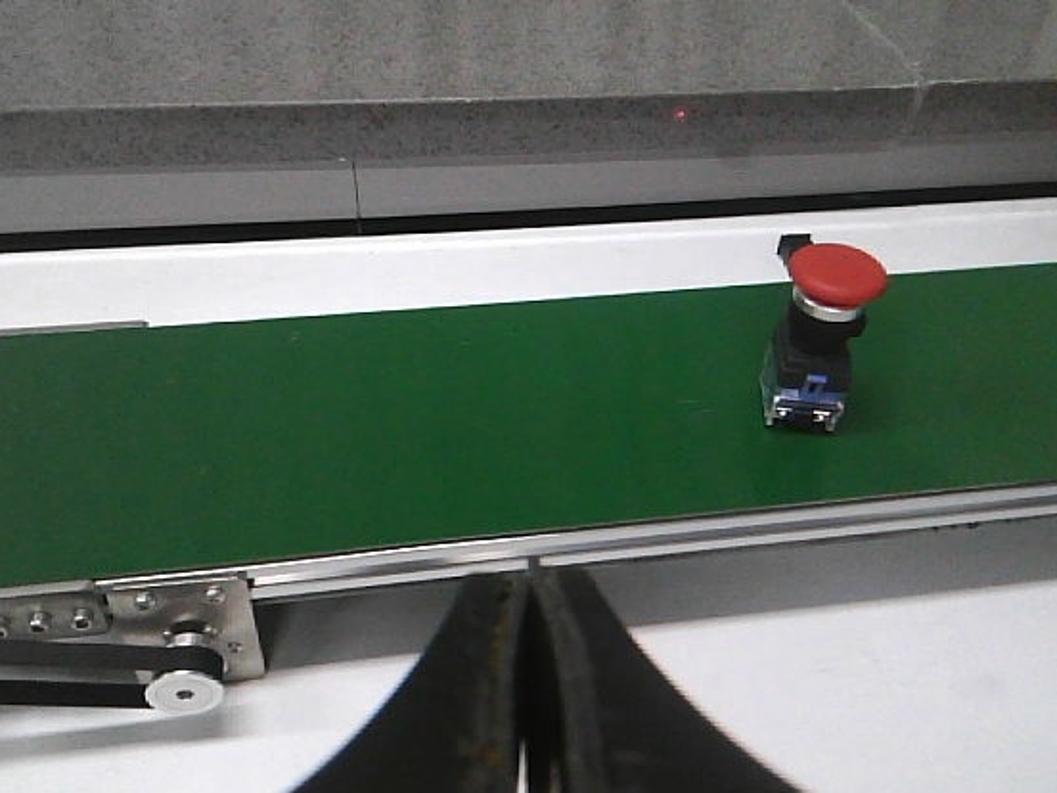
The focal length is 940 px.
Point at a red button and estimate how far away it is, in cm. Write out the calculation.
Position in the image: (839, 276)
Endpoints: (791, 275), (887, 275)
Apparent size = 887 − 791 = 96 px
Real size ≈ 3.7 cm
Distance from the camera = focal length × real size ÷ apparent size = 940 × 3.7 ÷ 96 = 36.2 cm
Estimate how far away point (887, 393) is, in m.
0.428
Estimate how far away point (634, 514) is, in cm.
37.3
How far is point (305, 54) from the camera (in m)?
0.610
